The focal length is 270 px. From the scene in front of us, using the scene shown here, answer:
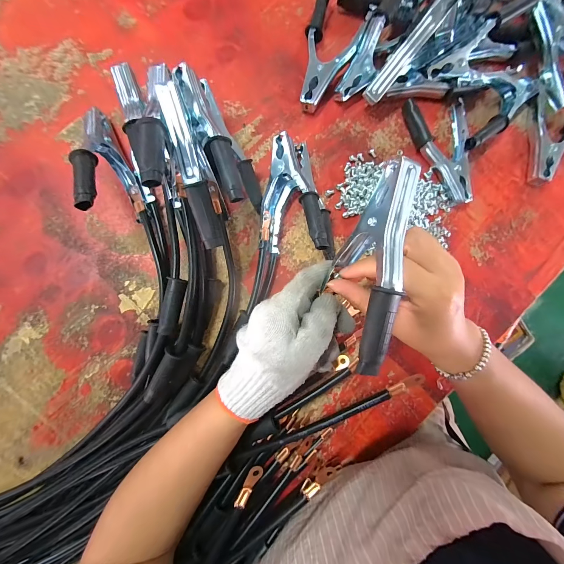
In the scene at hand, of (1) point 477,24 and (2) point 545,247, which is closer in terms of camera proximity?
(1) point 477,24

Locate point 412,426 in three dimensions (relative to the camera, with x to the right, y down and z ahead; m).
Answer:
(0.168, 0.186, 0.345)

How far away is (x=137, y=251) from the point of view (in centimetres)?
32.2

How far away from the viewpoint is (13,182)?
0.31 metres

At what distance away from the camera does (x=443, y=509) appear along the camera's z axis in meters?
0.18

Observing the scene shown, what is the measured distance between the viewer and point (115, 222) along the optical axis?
321 millimetres

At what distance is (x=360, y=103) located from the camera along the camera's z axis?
355mm

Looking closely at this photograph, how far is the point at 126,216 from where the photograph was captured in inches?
12.60

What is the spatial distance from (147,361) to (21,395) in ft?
0.52

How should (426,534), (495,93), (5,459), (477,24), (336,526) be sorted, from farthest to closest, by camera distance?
(495,93), (477,24), (5,459), (336,526), (426,534)

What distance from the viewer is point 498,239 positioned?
366mm

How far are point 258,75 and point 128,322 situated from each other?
1.153ft

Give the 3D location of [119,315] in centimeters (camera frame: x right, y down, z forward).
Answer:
(-19.4, 3.9, 31.9)

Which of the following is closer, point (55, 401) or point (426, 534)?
point (426, 534)

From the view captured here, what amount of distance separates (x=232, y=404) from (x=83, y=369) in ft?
0.70

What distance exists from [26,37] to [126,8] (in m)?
0.12

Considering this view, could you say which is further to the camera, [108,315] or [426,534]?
[108,315]

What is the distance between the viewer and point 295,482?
0.33 meters

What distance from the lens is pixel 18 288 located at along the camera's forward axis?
30.9 centimetres

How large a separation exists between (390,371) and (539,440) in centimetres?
14.2

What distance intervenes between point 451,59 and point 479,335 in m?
0.35

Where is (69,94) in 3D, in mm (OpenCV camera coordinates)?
(-257, -227, 323)

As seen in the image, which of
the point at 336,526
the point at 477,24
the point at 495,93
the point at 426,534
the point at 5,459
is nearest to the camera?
the point at 426,534
